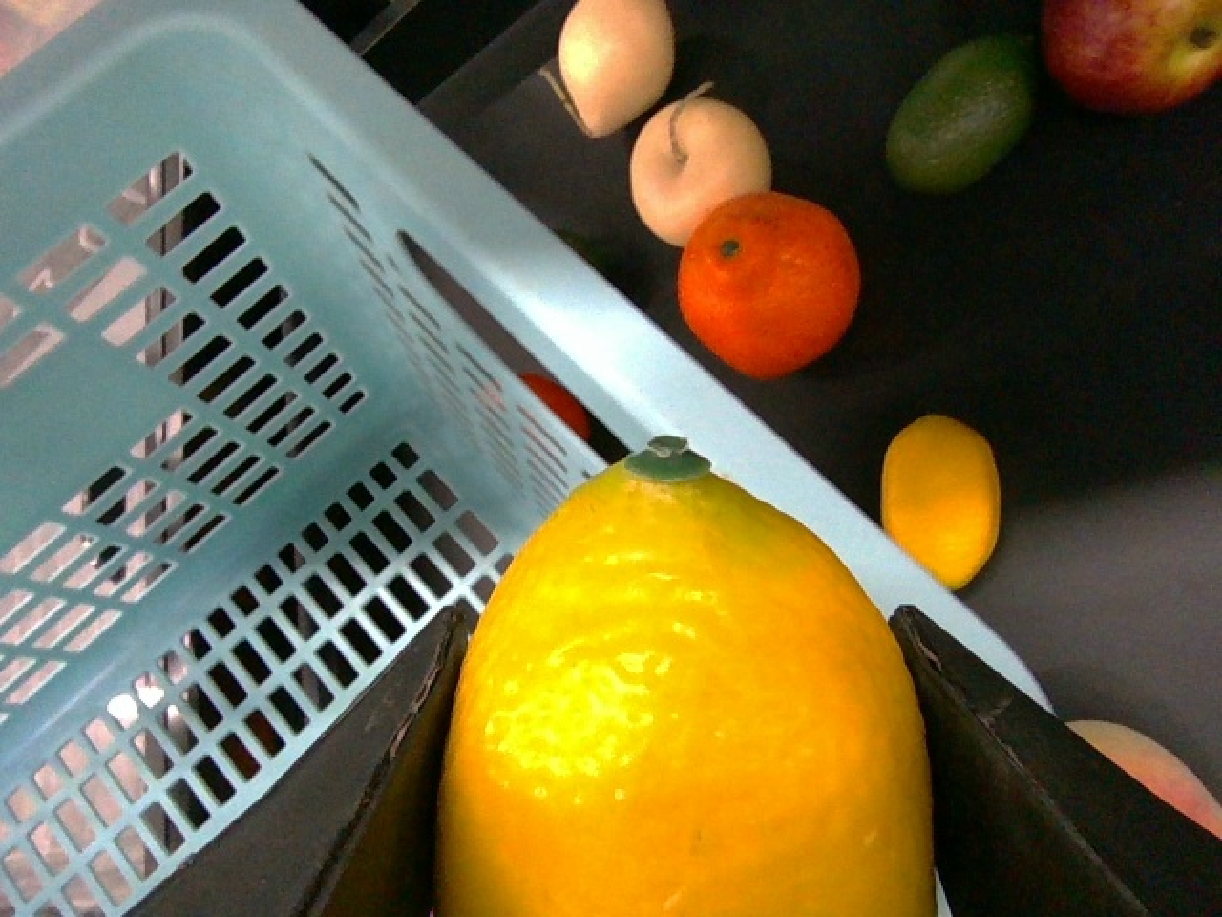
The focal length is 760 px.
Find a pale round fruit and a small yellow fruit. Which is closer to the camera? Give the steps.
Pale round fruit: at (697, 169), depth ≈ 41.7 cm
Small yellow fruit: at (938, 499), depth ≈ 34.1 cm
Depths: 34.1 < 41.7
Closer to the camera: small yellow fruit
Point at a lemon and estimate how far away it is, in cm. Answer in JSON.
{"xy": [686, 709], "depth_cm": 6.9}
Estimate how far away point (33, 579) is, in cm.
26.8
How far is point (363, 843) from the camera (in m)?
0.064
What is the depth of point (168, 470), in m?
0.275
